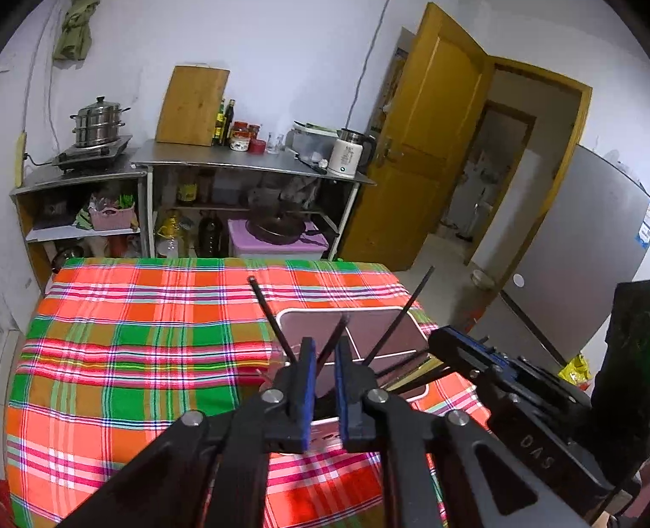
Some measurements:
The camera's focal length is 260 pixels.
what is distance between the plaid tabletop at (127, 346) and point (319, 442)
approx. 0.267 m
Give the range difference of point (526, 212) relative to point (377, 284).
approx. 1.534 m
Is it more than 0.6 m from the camera to the plaid tabletop at (127, 346)?
no
Point (279, 296) and point (377, 284): distance?
approx. 0.232 m
Compute the depth of point (438, 262) in camera coordinates.
approx. 2.552 m
